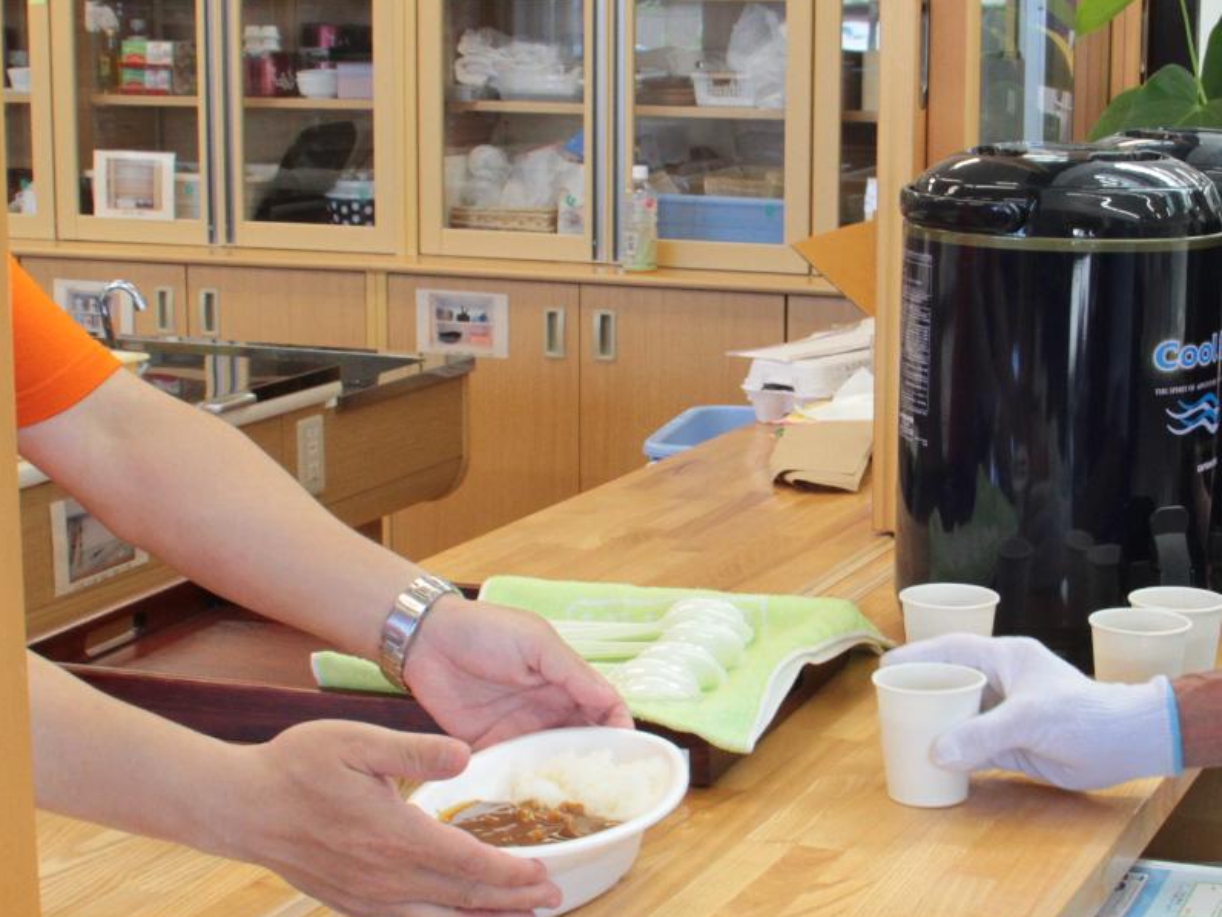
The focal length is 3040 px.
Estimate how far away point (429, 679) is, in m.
1.718
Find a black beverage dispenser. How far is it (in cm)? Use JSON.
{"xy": [1060, 377], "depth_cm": 196.1}
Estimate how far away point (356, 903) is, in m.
1.448
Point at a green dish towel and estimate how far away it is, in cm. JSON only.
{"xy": [703, 715], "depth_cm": 172.7}
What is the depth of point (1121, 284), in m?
1.953
